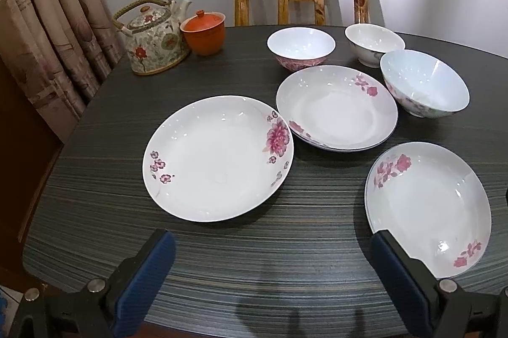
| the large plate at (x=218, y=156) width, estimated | 0.181 meters. |
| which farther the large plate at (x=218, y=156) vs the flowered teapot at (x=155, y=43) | The flowered teapot. |
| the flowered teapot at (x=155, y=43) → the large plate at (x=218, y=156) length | 0.272 meters. |
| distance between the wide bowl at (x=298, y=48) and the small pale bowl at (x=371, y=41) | 0.145 meters. |
